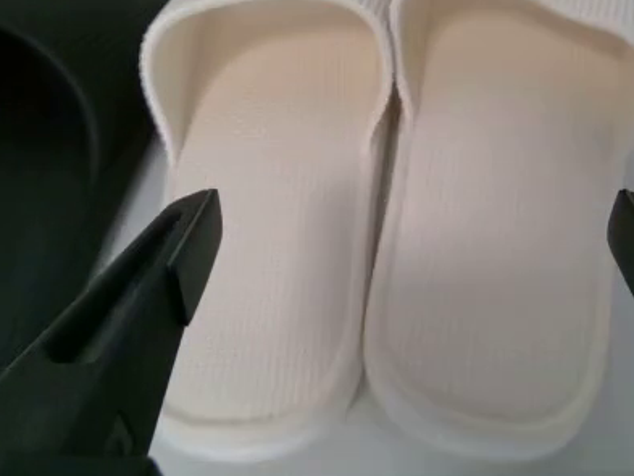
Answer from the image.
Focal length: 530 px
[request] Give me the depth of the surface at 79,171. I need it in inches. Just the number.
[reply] 9.5
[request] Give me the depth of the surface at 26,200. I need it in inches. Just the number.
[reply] 9.5
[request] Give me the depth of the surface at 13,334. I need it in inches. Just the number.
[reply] 8.6
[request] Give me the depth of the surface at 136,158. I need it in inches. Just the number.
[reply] 9.7
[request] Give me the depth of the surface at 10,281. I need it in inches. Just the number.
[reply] 9.0
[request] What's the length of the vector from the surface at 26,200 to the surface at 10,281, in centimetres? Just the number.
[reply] 3.6
